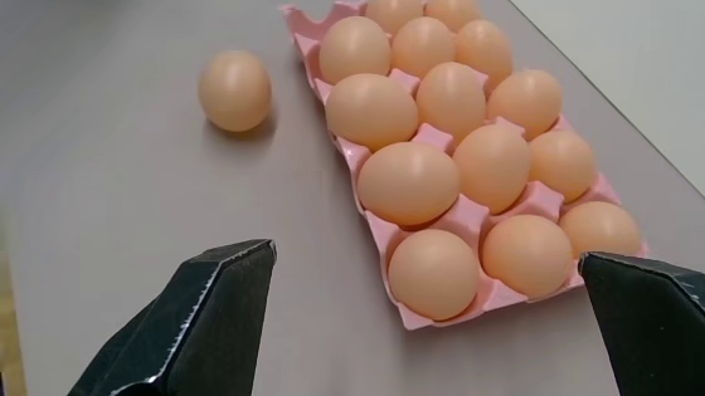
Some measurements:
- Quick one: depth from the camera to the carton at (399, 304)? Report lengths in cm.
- approx. 20.5 cm
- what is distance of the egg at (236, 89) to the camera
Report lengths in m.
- approx. 0.260 m
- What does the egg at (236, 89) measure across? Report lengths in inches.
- approx. 1.5 in
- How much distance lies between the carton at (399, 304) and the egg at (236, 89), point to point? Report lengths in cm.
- approx. 14.6 cm
